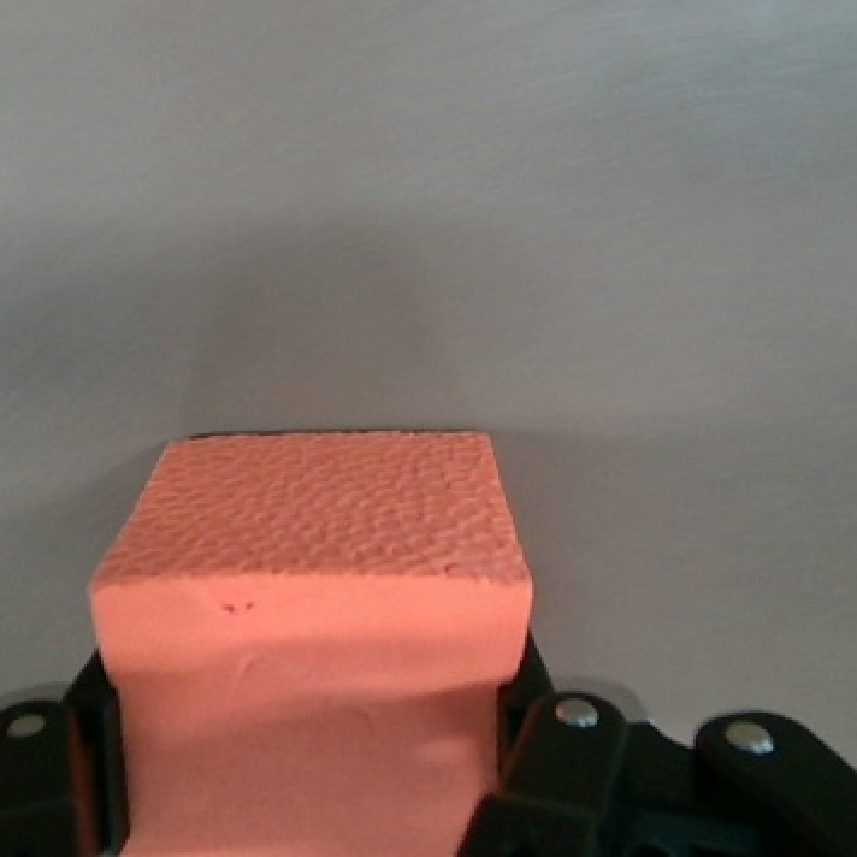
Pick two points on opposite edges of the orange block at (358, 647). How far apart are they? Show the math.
True span ≈ 5.7 cm
Opposite edges: (99, 647), (521, 647)
Span in the image = 521 - 99 = 422 px
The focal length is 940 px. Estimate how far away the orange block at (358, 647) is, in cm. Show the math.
Distance from the camera = focal length · true span / span in the image = 940 · 5.7 / 422 = 12.7 cm
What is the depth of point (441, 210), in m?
0.174
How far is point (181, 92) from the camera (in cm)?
17.1
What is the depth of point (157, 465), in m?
0.165
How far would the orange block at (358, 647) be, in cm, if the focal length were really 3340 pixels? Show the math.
Distance from the camera = focal length · true span / span in the image = 3340 · 5.7 / 422 = 45.1 cm
